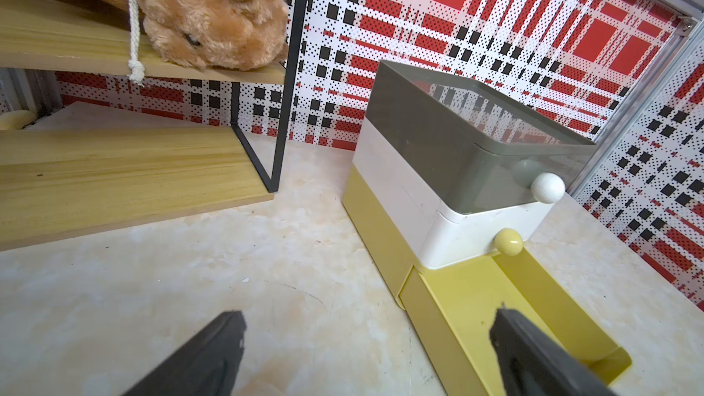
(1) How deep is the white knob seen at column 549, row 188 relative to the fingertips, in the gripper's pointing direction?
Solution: Roughly 15.9 cm.
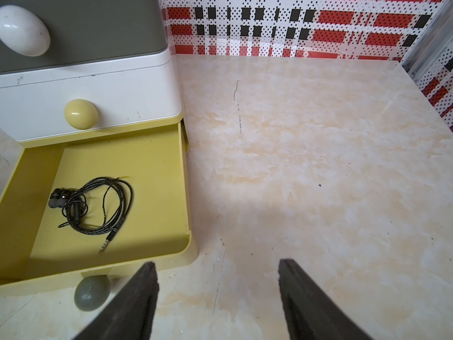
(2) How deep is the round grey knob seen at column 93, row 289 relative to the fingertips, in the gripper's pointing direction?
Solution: Roughly 4.4 cm.
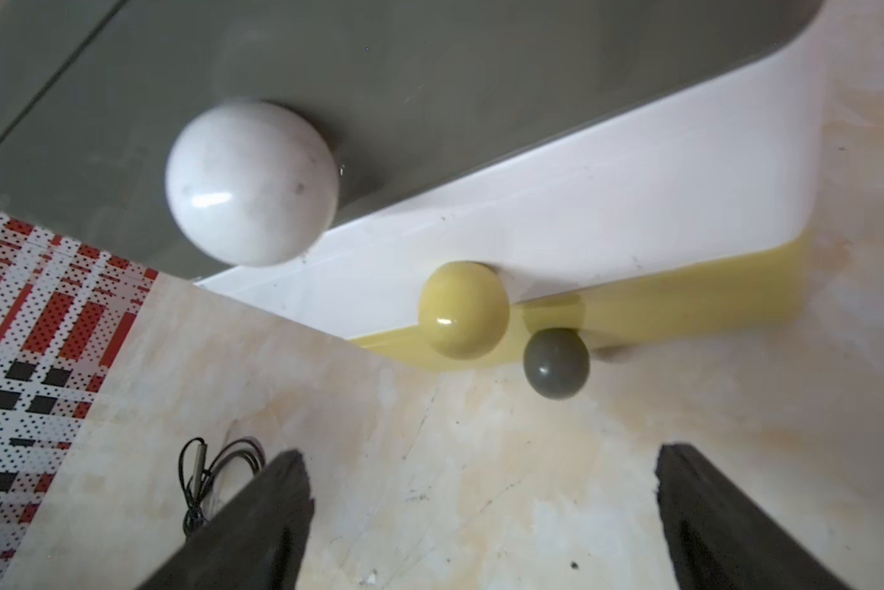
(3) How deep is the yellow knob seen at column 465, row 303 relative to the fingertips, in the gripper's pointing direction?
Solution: Roughly 4.0 cm.
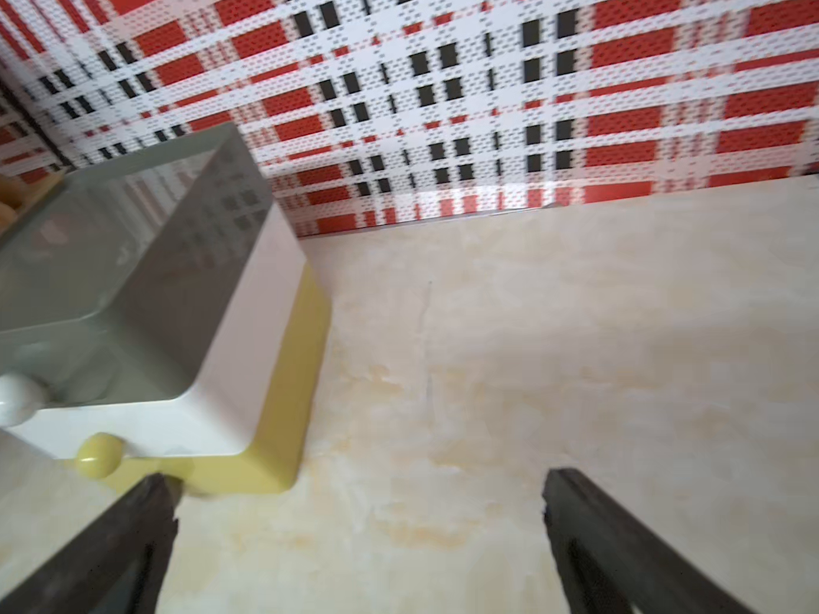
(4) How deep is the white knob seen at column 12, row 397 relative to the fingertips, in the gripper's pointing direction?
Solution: Roughly 11.0 cm.
